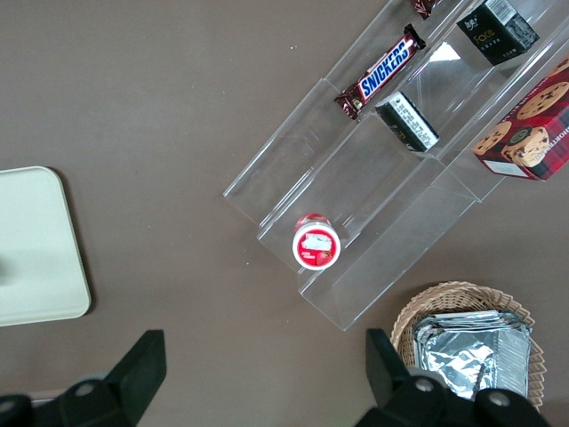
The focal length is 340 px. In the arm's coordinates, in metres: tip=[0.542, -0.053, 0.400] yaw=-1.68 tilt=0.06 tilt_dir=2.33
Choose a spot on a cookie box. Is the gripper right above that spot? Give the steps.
Cookie box: pixel (526, 146)
Where the gripper would land: (292, 204)
Gap right in the picture ~ 0.218 m
Gap up in the picture ~ 0.082 m
Picture right, in the arm's axes = (cos(yaw), sin(yaw)) = (cos(-1.68), sin(-1.68)) = (-0.109, -0.994)
Picture up, in the arm's axes = (-sin(yaw), cos(yaw)) = (0.994, -0.109)
Move = gap right * picture right + gap up * picture up = 0.218 * (-0.109, -0.994) + 0.082 * (0.994, -0.109) = (0.058, -0.226) m
Goal = tip + move = (0.542, -0.053) + (0.058, -0.226) = (0.600, -0.279) m
Distance to move = sqrt(0.058**2 + (-0.226)**2) = 0.233 m
Lined up (within 0.02 m)? 0.233 >= 0.02, so no
